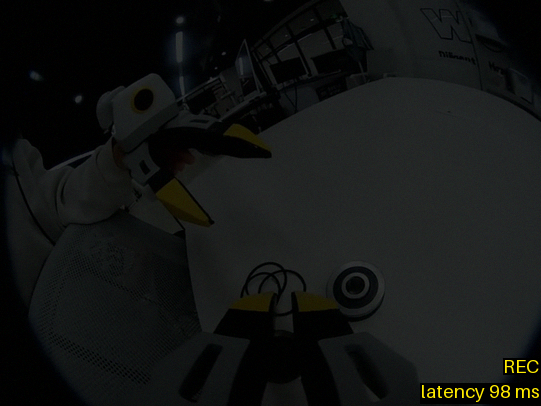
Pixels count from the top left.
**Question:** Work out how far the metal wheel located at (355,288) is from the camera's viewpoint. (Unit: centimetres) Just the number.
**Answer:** 10.2

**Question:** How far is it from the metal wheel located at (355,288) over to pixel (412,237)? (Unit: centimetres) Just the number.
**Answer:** 7.3

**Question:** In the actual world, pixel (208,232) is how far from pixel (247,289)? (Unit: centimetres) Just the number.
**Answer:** 13.6

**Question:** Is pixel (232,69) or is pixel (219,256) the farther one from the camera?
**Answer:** pixel (232,69)

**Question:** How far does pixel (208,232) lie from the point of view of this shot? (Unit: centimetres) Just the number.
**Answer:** 26.2

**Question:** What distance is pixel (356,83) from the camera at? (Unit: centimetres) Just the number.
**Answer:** 153.8

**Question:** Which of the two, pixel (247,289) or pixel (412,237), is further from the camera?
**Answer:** pixel (247,289)

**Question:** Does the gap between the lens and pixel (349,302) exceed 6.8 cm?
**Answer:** yes

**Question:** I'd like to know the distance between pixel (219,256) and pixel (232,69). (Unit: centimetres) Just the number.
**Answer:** 531.2

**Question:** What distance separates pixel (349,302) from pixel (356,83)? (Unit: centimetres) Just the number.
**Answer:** 224.2

